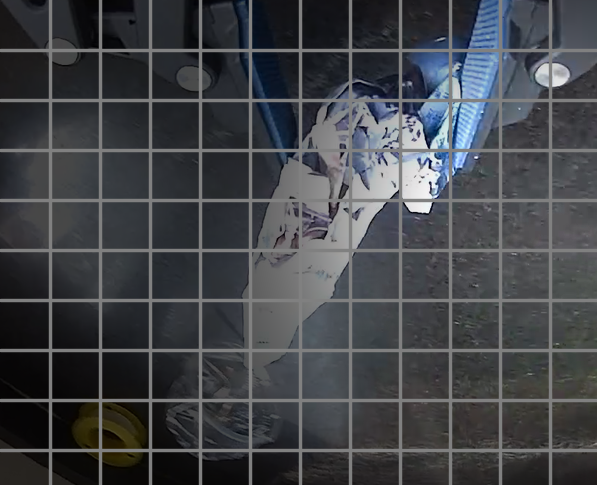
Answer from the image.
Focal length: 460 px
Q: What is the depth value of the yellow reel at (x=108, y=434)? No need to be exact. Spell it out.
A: three hundred twenty-one millimetres
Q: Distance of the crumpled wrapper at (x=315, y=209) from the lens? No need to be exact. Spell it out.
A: one hundred twenty-three millimetres
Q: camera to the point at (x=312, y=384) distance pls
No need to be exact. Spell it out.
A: three hundred three millimetres
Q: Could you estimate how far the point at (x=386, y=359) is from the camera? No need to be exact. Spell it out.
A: two hundred ninety-four millimetres
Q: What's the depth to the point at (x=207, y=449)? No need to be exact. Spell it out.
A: two hundred seventy-nine millimetres
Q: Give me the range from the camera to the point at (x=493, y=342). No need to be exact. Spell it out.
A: two hundred eighty-nine millimetres
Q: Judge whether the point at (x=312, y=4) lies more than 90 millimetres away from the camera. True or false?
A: true
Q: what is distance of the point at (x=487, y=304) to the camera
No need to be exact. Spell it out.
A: two hundred seventy-six millimetres
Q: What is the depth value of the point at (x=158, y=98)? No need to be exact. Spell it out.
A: two hundred twenty-six millimetres
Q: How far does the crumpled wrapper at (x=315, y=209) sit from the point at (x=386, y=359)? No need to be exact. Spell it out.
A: two hundred millimetres
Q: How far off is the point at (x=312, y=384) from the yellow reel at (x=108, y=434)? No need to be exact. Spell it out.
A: one hundred seventy-six millimetres
